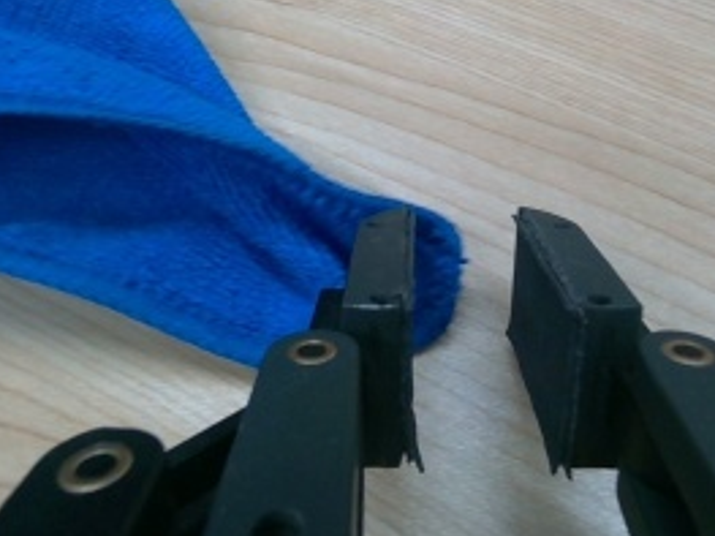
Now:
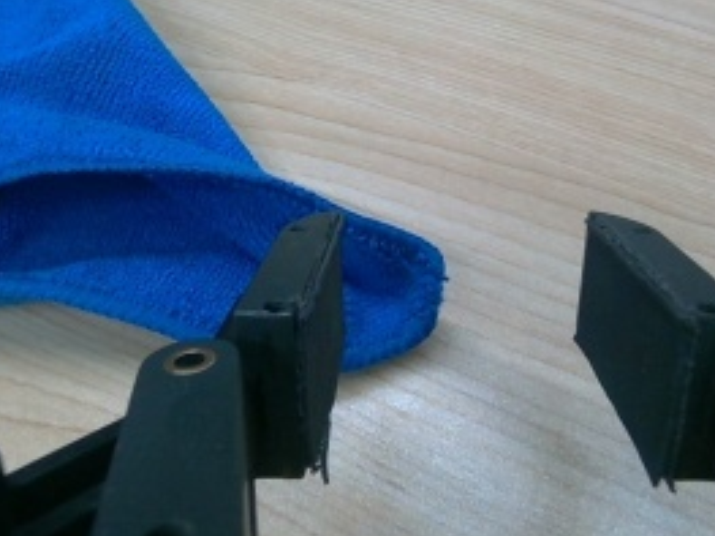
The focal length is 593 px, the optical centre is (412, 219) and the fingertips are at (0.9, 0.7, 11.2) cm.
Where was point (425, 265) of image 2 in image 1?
[441, 244]
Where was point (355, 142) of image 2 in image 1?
[362, 84]
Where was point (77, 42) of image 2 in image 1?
out of view
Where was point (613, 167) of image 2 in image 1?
[677, 133]
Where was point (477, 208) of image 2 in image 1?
[508, 174]
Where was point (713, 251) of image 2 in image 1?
out of view
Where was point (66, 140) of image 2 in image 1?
out of view
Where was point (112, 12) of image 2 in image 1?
out of view
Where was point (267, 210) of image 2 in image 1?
[252, 169]
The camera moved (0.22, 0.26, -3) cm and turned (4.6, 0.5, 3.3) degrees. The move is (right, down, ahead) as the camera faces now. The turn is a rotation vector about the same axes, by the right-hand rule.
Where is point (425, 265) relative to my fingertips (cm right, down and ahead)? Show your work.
In image 1: (441, 244)
Lens distortion: small
With the camera's turn undone = (441, 244) rotated by (-4.6, -0.5, -3.3) degrees = (439, 290)
Disparity in y = 290 - 265 = 25 px
Pixels from centre = 290 - 219 = 71 px
Depth = (focal length × move down - pixels from centre × move ahead) / disparity = (593 × 0.26 - 71 × (-3)) / 25 = (154.18 - (-213)) / 25 = 367.18 / 25 = 14.7 cm
Right of the camera = (x - centre x) × depth / focal length = (425 - 412) × 14.7 / 593 = 0.3 cm
Down from the camera = (y - centre y) × depth / focal length = (265 - 219) × 14.7 / 593 = 1.1 cm
Offset = (right, down, depth) - fingertips = (0.3, 1.1, 14.7) - (0.9, 0.7, 11.2) = (-0.6, 0.4, 3.5) cm
Is that point where the fingertips would close? no
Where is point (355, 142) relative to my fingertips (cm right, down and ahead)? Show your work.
In image 1: (362, 84)
Lens distortion: small
With the camera's turn undone = (362, 84) rotated by (-4.6, -0.5, -3.3) degrees = (351, 136)
Disparity in y = 136 - 142 = -6 px, too small to triangulate
Estimated depth ≈ 18.2 cm
Right of the camera = (x - centre x) × depth / focal length = (355 - 412) × 18.2 / 593 = -1.7 cm
Down from the camera = (y - centre y) × depth / focal length = (142 - 219) × 18.2 / 593 = -2.4 cm
Offset = (right, down, depth) - fingertips = (-1.7, -2.4, 18.2) - (0.9, 0.7, 11.2) = (-2.6, -3.1, 7.0) cm
Is that point where the fingertips would close? no
